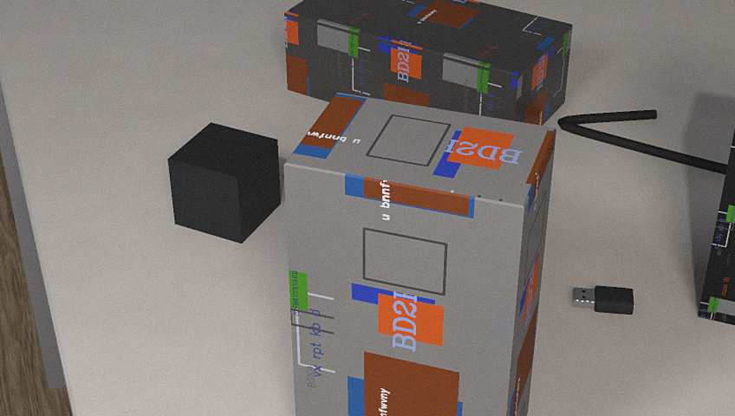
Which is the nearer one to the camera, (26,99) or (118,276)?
(118,276)

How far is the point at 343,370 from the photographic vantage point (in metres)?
0.539

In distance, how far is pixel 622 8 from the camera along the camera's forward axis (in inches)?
39.39

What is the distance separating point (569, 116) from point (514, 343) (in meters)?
0.363

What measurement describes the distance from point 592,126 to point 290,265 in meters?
0.384

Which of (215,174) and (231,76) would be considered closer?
(215,174)

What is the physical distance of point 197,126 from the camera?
2.757 ft

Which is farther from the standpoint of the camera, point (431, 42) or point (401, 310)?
point (431, 42)

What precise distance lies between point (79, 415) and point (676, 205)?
0.388 meters

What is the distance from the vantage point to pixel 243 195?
71.0 centimetres

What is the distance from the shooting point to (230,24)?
97.5 centimetres

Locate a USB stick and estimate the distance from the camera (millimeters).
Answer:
(605, 299), 666 millimeters

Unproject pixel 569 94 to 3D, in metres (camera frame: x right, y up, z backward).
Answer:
(0.147, 0.083, -0.877)

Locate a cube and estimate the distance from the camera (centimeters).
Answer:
(224, 182), 70.3 centimeters

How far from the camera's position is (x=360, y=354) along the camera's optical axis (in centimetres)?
53.0

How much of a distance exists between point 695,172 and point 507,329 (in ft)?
1.124

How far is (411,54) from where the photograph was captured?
80.6 cm

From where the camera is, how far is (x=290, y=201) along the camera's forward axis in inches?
19.52

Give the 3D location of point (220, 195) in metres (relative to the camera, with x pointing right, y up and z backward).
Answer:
(-0.087, 0.007, -0.710)
